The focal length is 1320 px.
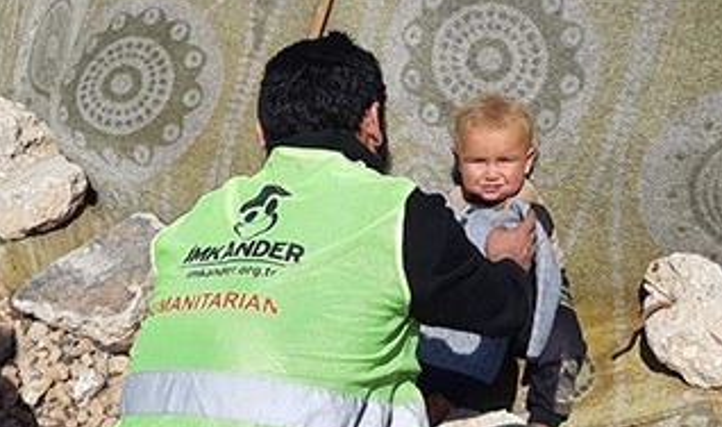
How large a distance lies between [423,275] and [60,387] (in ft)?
6.43

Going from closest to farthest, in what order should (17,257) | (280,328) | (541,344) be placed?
(280,328), (541,344), (17,257)

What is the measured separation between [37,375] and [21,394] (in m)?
0.07

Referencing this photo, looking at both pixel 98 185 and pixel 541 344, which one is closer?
pixel 541 344

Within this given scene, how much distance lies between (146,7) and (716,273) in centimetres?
199

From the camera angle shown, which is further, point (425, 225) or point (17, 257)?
point (17, 257)

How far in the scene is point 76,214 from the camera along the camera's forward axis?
14.1ft

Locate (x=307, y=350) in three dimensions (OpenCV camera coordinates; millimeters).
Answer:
(-85, 222, 2175)

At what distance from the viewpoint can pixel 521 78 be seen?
12.2ft

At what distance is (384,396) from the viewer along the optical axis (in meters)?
2.36

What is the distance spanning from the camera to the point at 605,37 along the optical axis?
365 centimetres

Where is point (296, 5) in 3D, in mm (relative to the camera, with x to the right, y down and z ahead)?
(-193, -623, 3976)

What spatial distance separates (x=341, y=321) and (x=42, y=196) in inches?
89.2

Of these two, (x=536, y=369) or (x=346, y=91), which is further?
(x=536, y=369)

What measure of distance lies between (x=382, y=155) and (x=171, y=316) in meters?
1.63

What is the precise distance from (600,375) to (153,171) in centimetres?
155

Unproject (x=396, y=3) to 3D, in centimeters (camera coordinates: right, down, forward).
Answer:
(10, -61, 383)

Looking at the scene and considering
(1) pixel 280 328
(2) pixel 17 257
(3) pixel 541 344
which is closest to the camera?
(1) pixel 280 328

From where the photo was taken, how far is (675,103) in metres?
3.61

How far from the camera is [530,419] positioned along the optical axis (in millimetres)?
3488

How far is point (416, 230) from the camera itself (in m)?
2.25

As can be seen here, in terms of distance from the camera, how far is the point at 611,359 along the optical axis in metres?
3.63

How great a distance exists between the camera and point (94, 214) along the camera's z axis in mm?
4323
